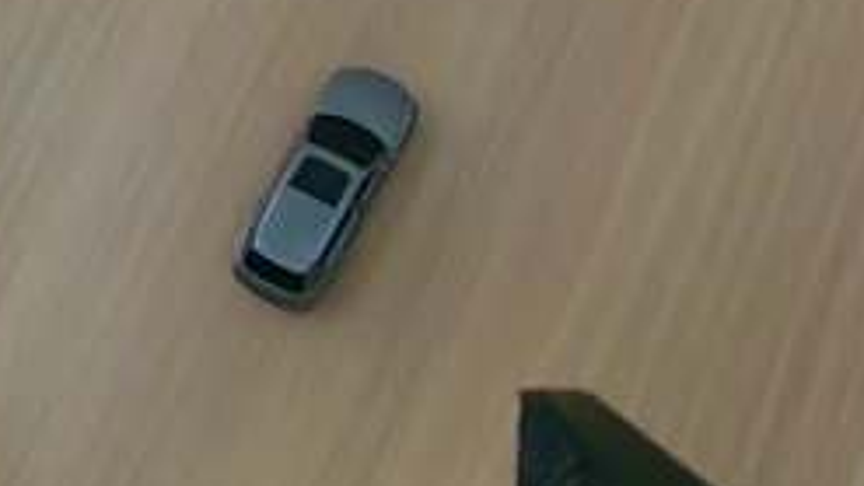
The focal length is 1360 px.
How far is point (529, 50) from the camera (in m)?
0.379
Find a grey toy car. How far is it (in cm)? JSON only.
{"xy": [344, 155], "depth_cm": 35.2}
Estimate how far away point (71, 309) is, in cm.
36.9
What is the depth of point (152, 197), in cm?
37.8
